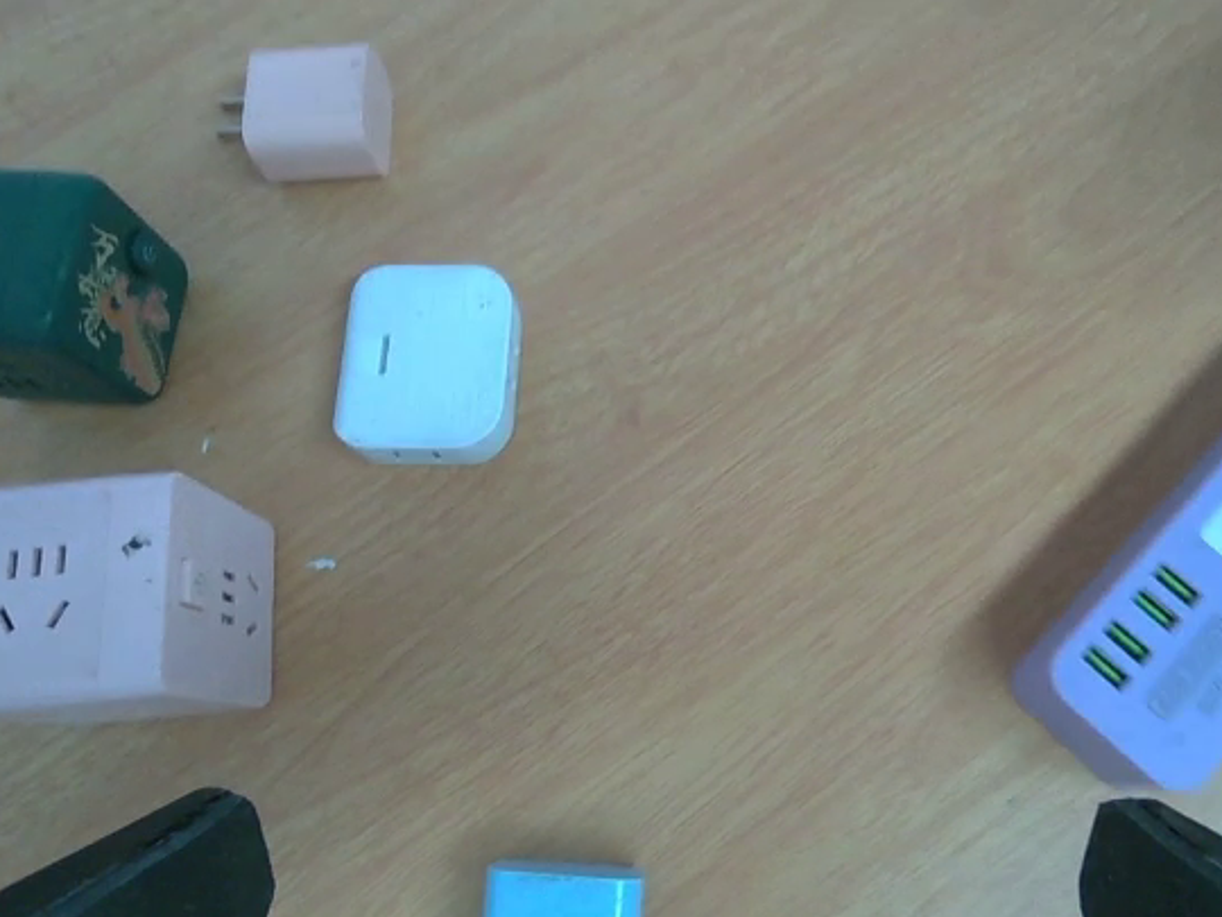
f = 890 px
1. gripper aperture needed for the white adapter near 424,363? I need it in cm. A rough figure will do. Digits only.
6
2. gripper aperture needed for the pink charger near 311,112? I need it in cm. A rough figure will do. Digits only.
5
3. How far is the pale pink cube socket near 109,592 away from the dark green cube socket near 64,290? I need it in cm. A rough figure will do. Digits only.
10
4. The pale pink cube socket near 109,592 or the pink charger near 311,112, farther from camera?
pink charger
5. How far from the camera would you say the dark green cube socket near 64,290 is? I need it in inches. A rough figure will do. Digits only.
10
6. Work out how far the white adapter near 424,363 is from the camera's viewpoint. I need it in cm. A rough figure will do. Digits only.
28
